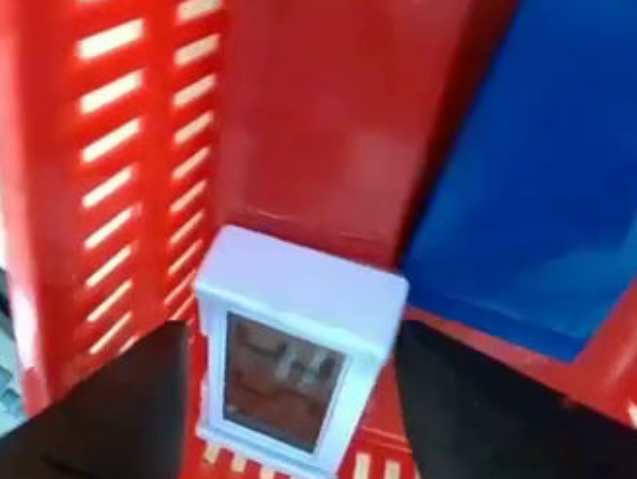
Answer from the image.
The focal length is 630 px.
If someone accidentally deleted half the image and the flat blue block at (595, 140) vanished, which half went, left or right?
right

Reading this image like a line of Arabic text, which would you reach first, the flat blue block at (595, 140) or the small white block at (293, 350)?
the flat blue block

Plotting raw top-origin pixel (x, y) centers on a standard y-up chart, which point sits nearer the chart's top, the flat blue block at (595, 140) or the small white block at (293, 350)?
the small white block

